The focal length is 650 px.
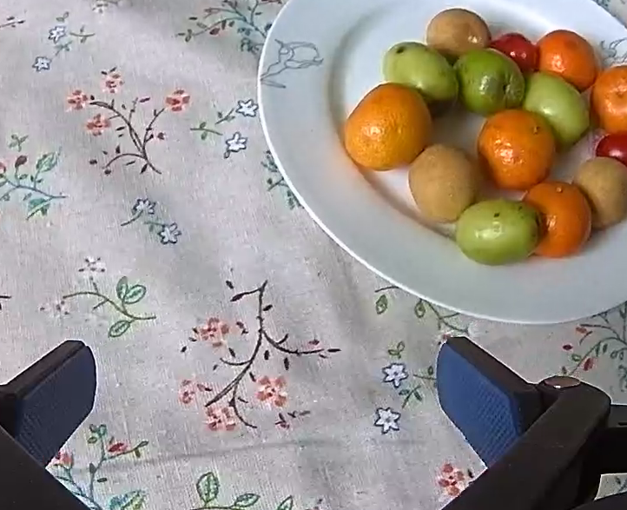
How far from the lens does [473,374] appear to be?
12.5cm

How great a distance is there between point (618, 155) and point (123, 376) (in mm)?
217

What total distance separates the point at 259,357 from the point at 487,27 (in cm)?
17.4

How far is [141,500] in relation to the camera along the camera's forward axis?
195 millimetres

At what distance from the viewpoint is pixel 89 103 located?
0.870ft

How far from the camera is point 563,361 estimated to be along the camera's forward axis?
9.03 inches

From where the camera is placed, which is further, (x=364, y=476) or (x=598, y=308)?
(x=598, y=308)

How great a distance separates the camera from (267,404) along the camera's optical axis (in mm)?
216

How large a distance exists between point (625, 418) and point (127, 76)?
24.6cm

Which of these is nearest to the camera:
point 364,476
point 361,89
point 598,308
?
point 364,476

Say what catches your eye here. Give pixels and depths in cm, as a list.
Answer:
- white plate (336, 81): 27.0 cm
- flowered tablecloth (7, 157): 24.8 cm

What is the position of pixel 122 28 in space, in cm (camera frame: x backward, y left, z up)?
(-27.8, 8.8, 10.4)

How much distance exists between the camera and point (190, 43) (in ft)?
0.905

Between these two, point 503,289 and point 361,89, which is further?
point 361,89

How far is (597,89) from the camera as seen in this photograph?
0.265 m

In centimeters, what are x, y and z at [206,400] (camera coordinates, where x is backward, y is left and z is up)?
(-21.5, 3.6, -5.0)

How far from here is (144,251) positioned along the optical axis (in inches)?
9.22

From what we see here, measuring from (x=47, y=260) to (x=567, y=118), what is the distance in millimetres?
216
